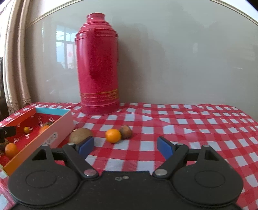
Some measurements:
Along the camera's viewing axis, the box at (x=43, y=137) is 19 centimeters out.
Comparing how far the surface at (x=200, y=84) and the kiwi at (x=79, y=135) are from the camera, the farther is the surface at (x=200, y=84).
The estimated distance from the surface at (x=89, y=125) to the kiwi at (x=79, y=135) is 11 centimeters.
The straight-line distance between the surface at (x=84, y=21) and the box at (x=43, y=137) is 52 centimeters.
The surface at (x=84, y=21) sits 42 centimeters from the camera.
